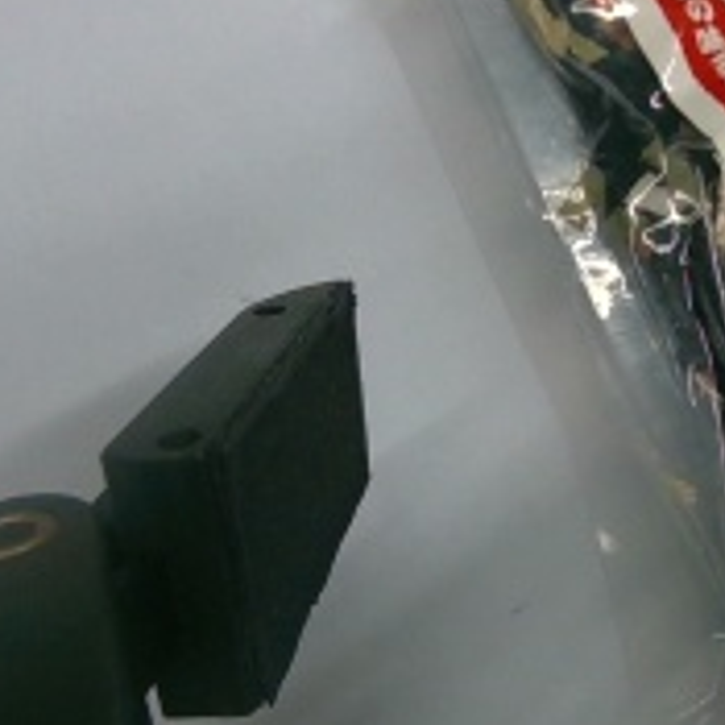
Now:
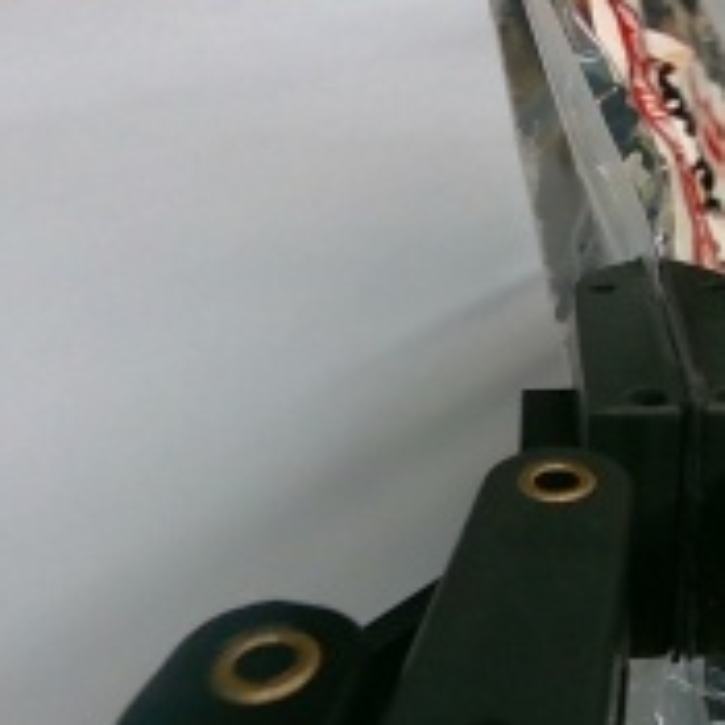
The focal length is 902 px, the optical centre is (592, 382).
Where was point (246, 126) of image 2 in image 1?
out of view
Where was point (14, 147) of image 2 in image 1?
out of view
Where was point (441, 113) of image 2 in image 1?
out of view
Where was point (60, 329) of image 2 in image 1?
[376, 15]
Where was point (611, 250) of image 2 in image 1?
moved
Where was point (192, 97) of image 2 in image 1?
out of view
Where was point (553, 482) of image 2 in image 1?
on the gripper
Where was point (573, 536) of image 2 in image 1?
on the gripper
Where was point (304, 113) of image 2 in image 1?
out of view
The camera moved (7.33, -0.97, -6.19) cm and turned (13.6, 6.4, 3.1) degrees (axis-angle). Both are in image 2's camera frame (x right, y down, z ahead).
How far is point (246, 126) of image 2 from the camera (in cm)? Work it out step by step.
In image 1: out of view, so can't triangulate
Depth by eye ~ 28.0 cm
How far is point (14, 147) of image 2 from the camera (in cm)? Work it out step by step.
In image 1: out of view, so can't triangulate
Depth by eye ~ 24.3 cm
